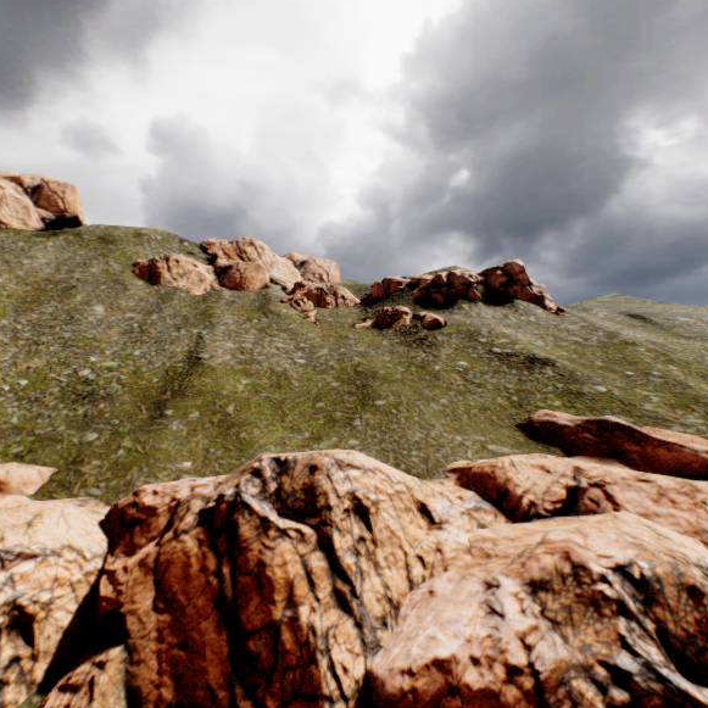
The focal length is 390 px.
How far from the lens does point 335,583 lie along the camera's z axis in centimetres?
1822

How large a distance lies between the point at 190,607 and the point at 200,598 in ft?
1.73

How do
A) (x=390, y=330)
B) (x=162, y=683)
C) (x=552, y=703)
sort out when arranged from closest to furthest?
(x=552, y=703) < (x=162, y=683) < (x=390, y=330)

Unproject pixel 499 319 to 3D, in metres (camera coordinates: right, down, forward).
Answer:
(22.71, -5.43, 61.80)

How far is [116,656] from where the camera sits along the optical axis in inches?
661

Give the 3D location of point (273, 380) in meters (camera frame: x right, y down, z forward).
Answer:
(-9.38, 3.06, 45.09)

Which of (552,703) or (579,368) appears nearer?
(552,703)

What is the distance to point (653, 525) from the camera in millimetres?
20049

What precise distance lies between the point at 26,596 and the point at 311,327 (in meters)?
47.7

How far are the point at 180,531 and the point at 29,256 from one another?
73.1m

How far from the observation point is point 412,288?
7186cm

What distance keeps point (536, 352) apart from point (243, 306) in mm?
44625

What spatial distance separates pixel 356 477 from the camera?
22345mm

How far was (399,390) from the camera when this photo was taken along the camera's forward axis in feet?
140

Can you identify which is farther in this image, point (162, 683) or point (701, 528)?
point (701, 528)

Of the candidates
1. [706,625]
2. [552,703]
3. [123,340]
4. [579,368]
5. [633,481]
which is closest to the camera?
[552,703]

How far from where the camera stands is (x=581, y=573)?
653 inches

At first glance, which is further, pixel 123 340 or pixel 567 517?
pixel 123 340

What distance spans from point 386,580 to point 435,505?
6.44m

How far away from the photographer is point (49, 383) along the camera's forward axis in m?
41.8

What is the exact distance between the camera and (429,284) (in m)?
67.0

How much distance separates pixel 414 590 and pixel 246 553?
8452 millimetres

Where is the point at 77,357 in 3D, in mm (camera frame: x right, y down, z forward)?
(-33694, 408, 46556)
